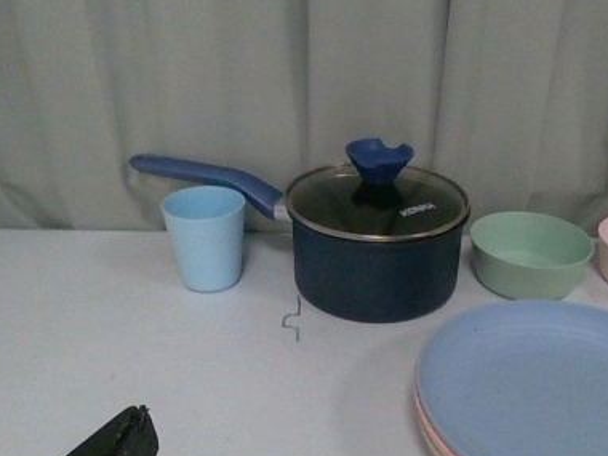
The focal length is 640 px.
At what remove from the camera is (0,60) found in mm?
627

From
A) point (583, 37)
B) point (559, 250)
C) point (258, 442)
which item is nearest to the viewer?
point (258, 442)

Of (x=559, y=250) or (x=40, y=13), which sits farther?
(x=559, y=250)

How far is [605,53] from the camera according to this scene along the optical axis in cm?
60.4

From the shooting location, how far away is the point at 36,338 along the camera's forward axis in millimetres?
560

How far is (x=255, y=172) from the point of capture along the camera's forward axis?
67.0 centimetres

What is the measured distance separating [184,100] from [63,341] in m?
0.250

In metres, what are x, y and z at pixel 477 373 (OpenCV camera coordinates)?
(0.134, 0.113, 0.480)

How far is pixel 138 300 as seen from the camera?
0.611 meters

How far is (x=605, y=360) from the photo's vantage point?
49.1 centimetres

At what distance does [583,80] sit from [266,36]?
0.309m

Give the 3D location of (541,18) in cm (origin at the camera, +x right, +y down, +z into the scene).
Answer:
(21.4, -18.8, 57.4)

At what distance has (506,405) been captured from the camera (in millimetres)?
451

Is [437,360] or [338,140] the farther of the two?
[338,140]

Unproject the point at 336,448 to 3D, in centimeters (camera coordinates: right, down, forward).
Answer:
(2.3, 15.2, 42.9)

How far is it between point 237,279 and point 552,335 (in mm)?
299

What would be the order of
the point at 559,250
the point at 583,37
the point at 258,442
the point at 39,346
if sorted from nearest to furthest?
1. the point at 258,442
2. the point at 39,346
3. the point at 583,37
4. the point at 559,250

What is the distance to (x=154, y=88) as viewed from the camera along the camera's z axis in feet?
2.074

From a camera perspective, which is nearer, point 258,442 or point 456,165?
point 258,442

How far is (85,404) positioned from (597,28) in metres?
0.553

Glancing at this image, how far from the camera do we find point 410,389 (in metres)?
0.483

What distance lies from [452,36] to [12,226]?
1.693ft

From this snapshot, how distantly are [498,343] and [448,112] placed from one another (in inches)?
9.40
